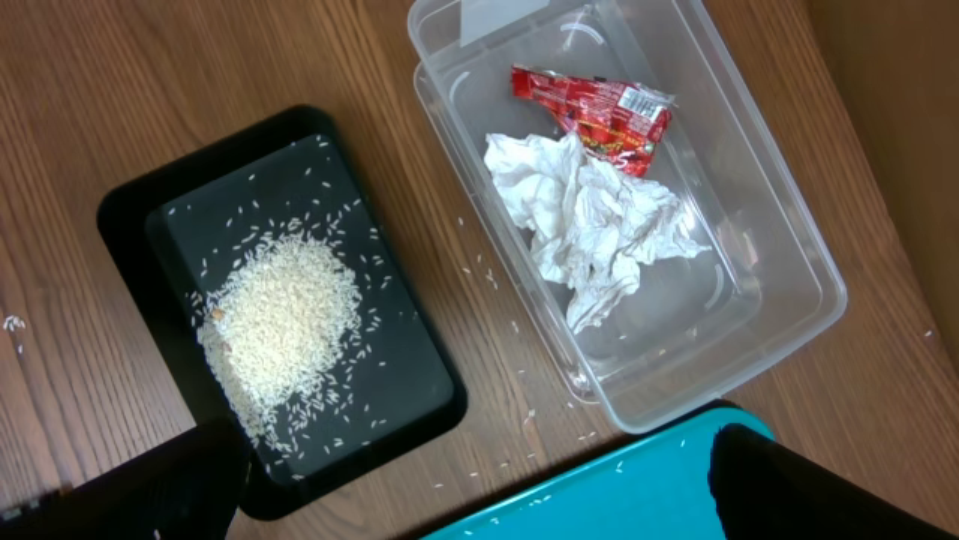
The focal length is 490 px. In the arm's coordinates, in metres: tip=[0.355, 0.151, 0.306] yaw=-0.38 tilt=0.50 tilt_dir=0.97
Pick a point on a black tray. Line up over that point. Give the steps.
Black tray: pixel (165, 212)
Spot straight below the gripper: (436, 325)
Offset right in the image ≈ -0.217 m
Offset up in the image ≈ 0.091 m
Image right, in the arm's axes = (cos(yaw), sin(yaw)) = (cos(-0.38), sin(-0.38)) = (0.929, -0.371)
Image up, in the arm's axes = (-sin(yaw), cos(yaw)) = (0.371, 0.929)
Move = offset right · image right + offset up · image up = -0.217 · (0.929, -0.371) + 0.091 · (0.371, 0.929) = (-0.168, 0.165) m
Goal = tip + move = (0.355, 0.151) + (-0.168, 0.165) = (0.187, 0.316) m
Length of the move = √((-0.168)² + 0.165²) = 0.235 m
Lined up before moving (within 0.02 m)? 0.235 ≥ 0.02, so no
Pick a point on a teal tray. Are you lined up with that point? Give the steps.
Teal tray: pixel (634, 495)
Spot straight below the gripper: (436, 325)
Offset right in the image ≈ 0.170 m
Offset up in the image ≈ -0.145 m
Image right, in the arm's axes = (cos(yaw), sin(yaw)) = (cos(-0.38), sin(-0.38)) = (0.929, -0.371)
Image up, in the arm's axes = (-sin(yaw), cos(yaw)) = (0.371, 0.929)
Move = offset right · image right + offset up · image up = 0.170 · (0.929, -0.371) + (-0.145) · (0.371, 0.929) = (0.104, -0.198) m
Goal = tip + move = (0.355, 0.151) + (0.104, -0.198) = (0.459, -0.047) m
Length of the move = √(0.104² + (-0.198)²) = 0.224 m
Lined up (within 0.02 m)? 0.224 ≥ 0.02, so no
